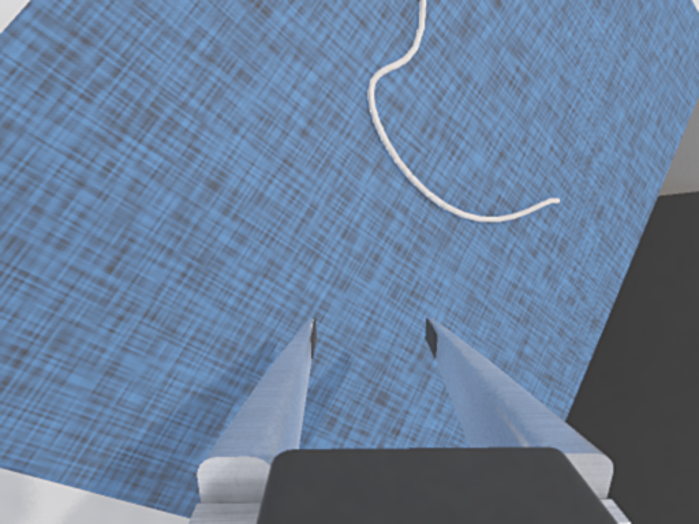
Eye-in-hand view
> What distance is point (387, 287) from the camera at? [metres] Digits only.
0.222
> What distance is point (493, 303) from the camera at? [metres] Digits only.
0.259
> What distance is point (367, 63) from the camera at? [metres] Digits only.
0.210
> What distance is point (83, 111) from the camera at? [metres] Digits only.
0.156
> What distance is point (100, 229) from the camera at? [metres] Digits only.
0.161
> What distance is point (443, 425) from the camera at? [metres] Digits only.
0.245
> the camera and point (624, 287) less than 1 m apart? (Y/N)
Y
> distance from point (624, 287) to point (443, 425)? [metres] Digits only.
0.556
